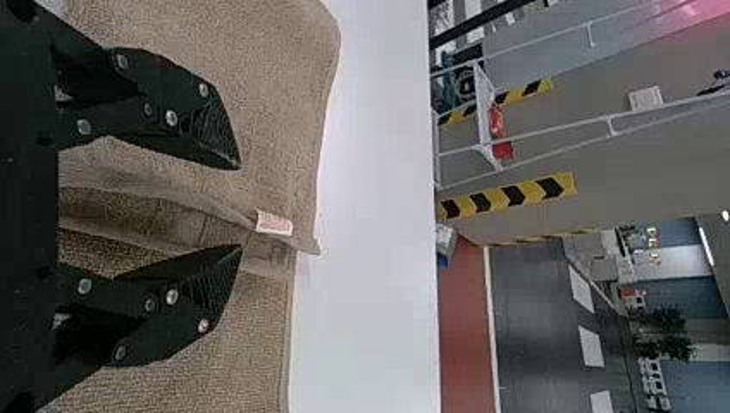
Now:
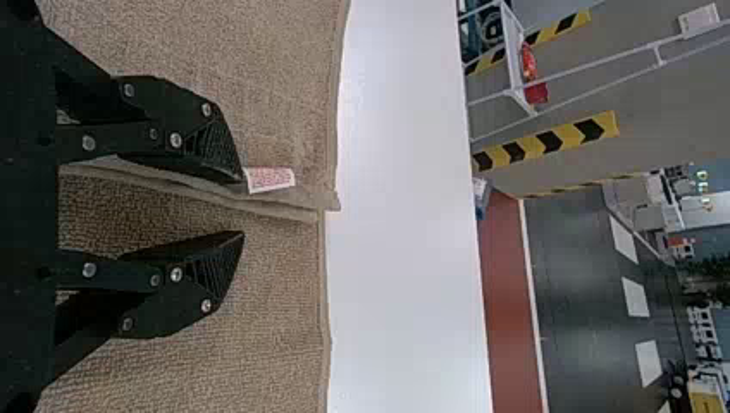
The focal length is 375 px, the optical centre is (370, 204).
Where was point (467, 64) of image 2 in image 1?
[440, 115]
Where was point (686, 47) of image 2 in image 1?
[634, 122]
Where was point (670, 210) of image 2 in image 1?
[624, 263]
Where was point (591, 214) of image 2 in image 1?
[551, 262]
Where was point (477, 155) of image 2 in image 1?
[445, 203]
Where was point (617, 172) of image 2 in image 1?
[574, 228]
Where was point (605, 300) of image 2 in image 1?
[562, 348]
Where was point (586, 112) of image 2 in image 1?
[547, 171]
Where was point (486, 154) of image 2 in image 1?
[454, 202]
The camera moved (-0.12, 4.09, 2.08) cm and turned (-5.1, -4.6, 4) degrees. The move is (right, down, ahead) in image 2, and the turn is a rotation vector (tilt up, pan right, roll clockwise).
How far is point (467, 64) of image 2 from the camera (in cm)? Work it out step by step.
Same point in image 1: (440, 115)
Lens distortion: small
With the camera's turn undone = (440, 115) rotated by (5.1, 4.6, -4) degrees = (466, 71)
Parallax in y = 71 - 64 = 7 px, too small to triangulate
Estimated depth ≈ 238.2 cm
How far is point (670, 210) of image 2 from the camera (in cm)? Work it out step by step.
Same point in image 1: (624, 263)
Lens distortion: small
With the camera's turn undone = (624, 263) rotated by (5.1, 4.6, -4) degrees = (671, 212)
Parallax in y = 212 - 210 = 2 px, too small to triangulate
Estimated depth ≈ 832.5 cm
